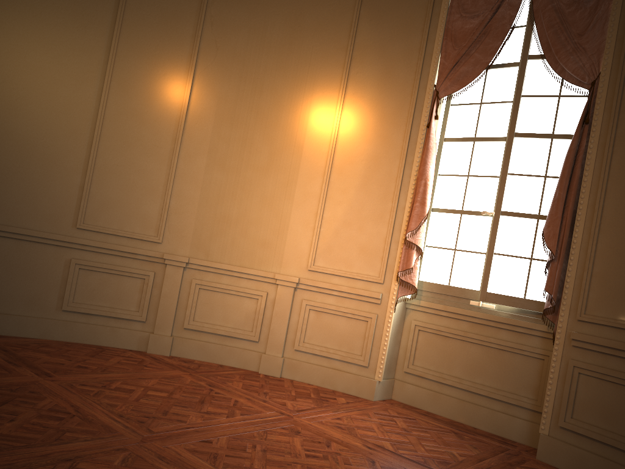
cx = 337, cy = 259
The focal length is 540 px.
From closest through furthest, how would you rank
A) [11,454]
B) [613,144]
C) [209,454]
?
[11,454], [209,454], [613,144]

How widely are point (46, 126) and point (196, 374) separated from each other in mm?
2404

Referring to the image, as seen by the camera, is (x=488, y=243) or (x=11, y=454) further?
(x=488, y=243)

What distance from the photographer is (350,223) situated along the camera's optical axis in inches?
186

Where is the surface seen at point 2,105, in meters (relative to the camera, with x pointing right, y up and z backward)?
(-2.68, 1.23, -4.33)

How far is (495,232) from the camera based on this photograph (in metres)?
4.20

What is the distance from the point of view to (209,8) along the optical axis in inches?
192

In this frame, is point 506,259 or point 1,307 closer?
point 506,259

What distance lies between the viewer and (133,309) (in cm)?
479

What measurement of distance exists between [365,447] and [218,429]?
0.87 m

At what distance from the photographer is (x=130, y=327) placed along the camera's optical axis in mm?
4786

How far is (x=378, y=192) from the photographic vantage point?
4.66 meters

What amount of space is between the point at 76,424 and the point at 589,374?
302cm

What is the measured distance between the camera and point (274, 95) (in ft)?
16.1

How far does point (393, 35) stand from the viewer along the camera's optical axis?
473cm

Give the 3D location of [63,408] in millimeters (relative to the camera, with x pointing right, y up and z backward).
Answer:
(-1495, -812, -2956)

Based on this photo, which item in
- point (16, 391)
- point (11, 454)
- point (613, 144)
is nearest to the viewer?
point (11, 454)

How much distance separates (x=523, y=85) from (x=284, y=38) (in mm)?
2152

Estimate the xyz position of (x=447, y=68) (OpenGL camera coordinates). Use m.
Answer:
(0.91, 1.58, -4.50)

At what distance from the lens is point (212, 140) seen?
4883mm

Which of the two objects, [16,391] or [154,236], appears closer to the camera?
[16,391]

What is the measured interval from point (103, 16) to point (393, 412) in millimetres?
4097

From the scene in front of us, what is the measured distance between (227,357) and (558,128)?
3312 millimetres
